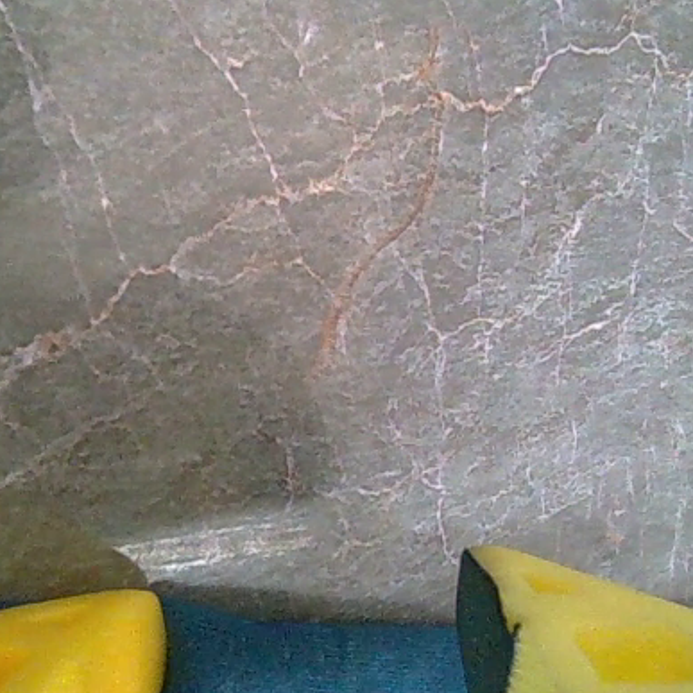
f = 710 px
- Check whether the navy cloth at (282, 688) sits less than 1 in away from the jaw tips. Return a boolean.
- True
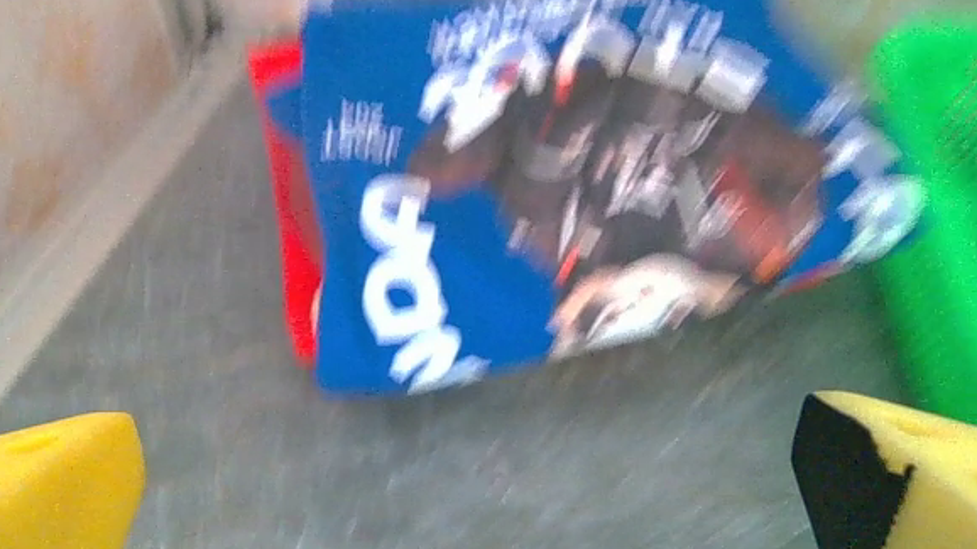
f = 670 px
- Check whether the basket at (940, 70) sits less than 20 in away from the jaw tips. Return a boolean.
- True
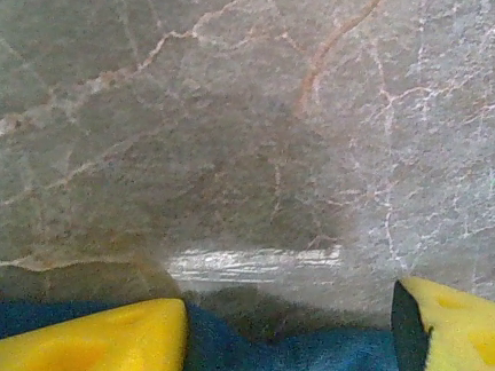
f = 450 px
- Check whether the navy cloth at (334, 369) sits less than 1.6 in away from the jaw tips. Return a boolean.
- True
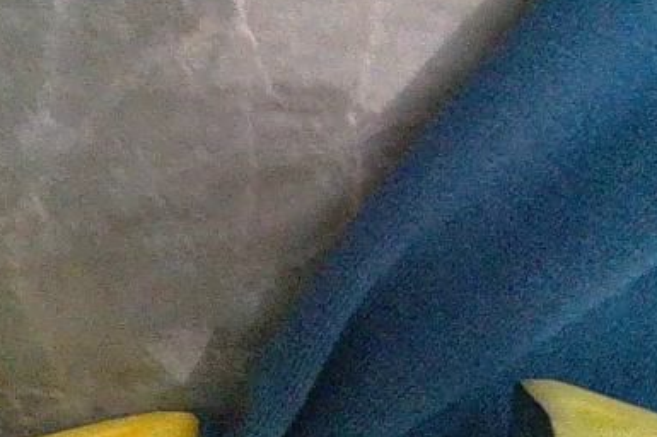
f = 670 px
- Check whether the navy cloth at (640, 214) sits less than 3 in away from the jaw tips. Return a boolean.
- True
